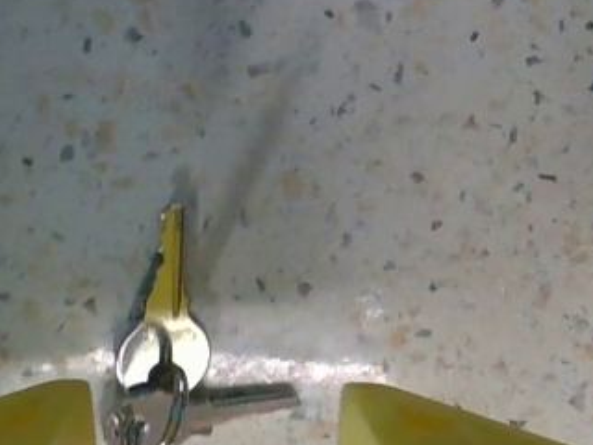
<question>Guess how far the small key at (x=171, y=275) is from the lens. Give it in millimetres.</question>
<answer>It's 102 millimetres away.</answer>
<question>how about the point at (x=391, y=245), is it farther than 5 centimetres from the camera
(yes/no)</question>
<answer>Yes.</answer>
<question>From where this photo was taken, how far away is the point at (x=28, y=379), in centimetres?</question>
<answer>Maybe 10.3 centimetres.</answer>
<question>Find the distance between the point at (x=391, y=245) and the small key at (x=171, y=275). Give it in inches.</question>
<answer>approx 1.3 inches</answer>
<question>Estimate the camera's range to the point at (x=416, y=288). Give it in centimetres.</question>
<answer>Roughly 11.6 centimetres from the viewpoint.</answer>
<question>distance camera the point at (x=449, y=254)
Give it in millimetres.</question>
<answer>Close to 115 millimetres.</answer>
